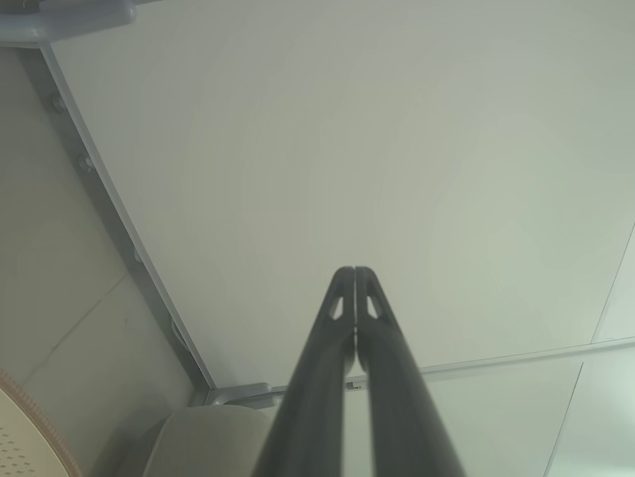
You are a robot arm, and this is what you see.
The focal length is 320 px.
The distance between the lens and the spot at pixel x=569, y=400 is ninety-six centimetres.
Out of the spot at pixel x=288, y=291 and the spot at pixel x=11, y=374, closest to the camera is the spot at pixel x=11, y=374.
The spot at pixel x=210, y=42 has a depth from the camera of fifty-eight centimetres.
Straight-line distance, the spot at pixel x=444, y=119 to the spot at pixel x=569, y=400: one hundred seven centimetres.
